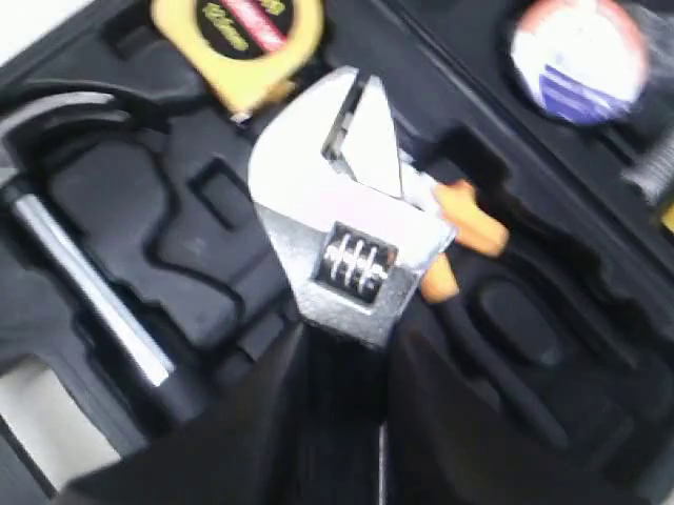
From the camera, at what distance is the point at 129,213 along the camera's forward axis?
19.3 cm

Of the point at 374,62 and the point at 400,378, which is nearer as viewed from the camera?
the point at 400,378

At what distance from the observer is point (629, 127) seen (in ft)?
0.702

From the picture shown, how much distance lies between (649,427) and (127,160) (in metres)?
0.226

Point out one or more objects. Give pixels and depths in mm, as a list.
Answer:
- toolbox (199, 241): 198 mm
- tape roll (578, 57): 207 mm
- silver adjustable wrench (342, 227): 109 mm

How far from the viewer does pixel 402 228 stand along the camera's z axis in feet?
0.354

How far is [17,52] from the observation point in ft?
0.652

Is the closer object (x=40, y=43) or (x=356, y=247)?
(x=356, y=247)

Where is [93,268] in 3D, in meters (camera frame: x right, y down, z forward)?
(-0.087, 0.013, 0.188)

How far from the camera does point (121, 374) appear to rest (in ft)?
0.592

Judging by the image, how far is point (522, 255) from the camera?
202 mm

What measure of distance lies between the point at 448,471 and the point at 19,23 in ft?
0.786

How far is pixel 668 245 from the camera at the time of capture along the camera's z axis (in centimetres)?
20.0

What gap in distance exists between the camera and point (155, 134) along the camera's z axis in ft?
0.696

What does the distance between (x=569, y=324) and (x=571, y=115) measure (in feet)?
0.270

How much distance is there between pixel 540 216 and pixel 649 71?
7.8cm

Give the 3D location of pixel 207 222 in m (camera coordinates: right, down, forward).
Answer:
(-0.049, -0.004, 0.200)

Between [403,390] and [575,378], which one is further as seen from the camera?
[575,378]
